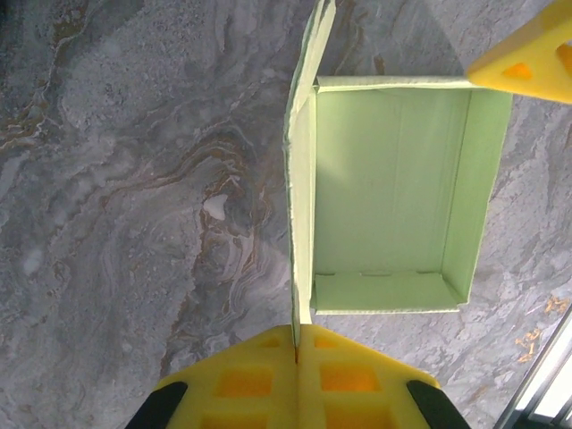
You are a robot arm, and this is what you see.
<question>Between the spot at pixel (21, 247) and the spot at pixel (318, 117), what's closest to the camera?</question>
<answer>the spot at pixel (318, 117)</answer>
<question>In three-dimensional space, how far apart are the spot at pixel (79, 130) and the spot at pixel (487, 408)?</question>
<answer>42.6 cm</answer>
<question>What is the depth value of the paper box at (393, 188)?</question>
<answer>25.1 cm</answer>
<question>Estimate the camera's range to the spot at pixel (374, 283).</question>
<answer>26.7 cm</answer>
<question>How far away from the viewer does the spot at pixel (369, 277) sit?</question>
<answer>27.3 cm</answer>
